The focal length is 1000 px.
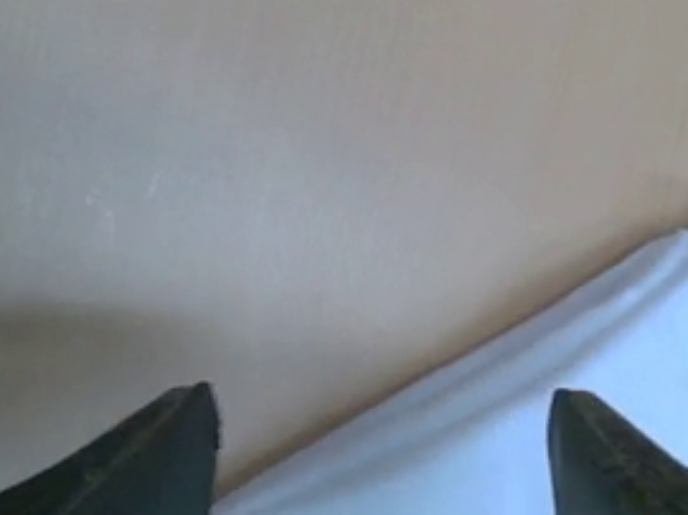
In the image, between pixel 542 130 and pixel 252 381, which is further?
pixel 542 130

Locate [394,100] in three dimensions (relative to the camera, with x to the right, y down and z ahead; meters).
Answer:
(0.011, -0.033, 0.208)

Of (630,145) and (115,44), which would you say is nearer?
(115,44)

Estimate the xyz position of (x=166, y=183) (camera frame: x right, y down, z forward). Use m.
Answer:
(-0.031, -0.013, 0.181)

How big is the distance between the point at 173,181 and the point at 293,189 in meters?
0.025

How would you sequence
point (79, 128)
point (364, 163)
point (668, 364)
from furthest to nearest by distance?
point (668, 364)
point (364, 163)
point (79, 128)

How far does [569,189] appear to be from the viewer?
0.790 ft

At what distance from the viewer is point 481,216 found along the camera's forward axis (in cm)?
22.5

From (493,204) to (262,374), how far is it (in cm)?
6.9

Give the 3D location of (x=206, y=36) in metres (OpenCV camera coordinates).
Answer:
(-0.024, -0.040, 0.183)

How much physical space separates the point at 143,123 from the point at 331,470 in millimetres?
78

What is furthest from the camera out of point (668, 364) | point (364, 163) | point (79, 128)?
point (668, 364)

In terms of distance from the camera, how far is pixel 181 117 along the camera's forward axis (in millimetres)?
181

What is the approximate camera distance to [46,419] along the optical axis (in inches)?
6.77

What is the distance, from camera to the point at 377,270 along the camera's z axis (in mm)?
209

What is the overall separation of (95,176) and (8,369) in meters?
0.035

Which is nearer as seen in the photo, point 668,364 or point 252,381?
point 252,381

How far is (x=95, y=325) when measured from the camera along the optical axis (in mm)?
176

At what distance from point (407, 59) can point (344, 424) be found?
0.255 ft

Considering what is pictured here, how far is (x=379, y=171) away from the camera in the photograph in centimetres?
20.7

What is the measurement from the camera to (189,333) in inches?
7.32

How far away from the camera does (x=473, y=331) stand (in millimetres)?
227

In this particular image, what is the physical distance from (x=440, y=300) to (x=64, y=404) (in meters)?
0.085
